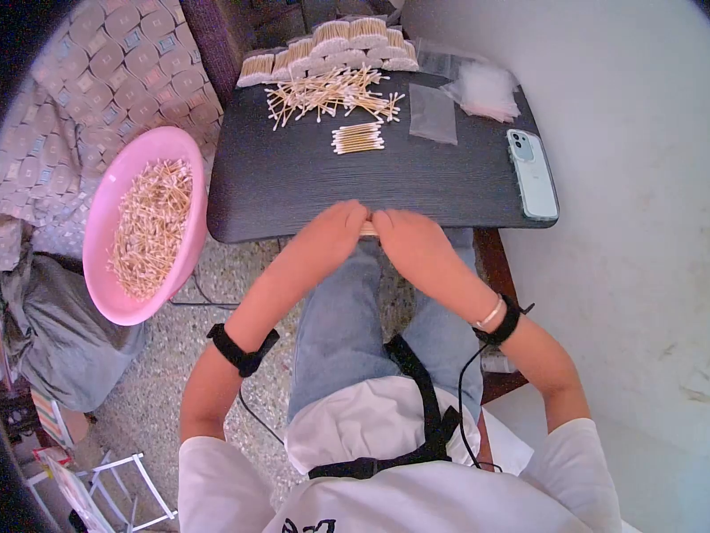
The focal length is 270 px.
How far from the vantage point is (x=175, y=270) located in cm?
32.5

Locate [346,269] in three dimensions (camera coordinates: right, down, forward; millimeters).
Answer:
(-17, 5, 565)

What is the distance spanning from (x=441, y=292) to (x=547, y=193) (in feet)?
0.94

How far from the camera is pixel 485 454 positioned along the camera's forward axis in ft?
2.00

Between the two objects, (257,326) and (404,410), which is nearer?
(257,326)

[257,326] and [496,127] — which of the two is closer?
[257,326]

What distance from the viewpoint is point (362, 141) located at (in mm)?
383

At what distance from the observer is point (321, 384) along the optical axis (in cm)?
42.6

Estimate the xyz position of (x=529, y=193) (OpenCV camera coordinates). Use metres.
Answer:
(0.275, -0.123, 0.360)

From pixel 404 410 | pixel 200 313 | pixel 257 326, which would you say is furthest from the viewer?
pixel 200 313

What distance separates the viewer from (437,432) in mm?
327

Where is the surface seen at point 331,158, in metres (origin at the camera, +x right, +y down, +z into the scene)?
(-0.038, -0.161, 0.384)

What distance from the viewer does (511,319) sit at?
262 mm

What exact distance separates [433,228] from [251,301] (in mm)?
216

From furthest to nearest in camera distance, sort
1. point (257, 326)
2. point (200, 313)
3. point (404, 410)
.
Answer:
point (200, 313), point (404, 410), point (257, 326)

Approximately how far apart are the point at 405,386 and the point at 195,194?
0.43 meters

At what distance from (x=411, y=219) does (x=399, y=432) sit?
0.958 ft

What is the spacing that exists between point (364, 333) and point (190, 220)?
0.35 metres

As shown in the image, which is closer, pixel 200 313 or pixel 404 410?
pixel 404 410

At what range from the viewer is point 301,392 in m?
0.43

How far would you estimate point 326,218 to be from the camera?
297 mm

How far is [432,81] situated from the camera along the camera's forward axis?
391 millimetres

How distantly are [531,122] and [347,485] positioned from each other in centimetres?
64.2
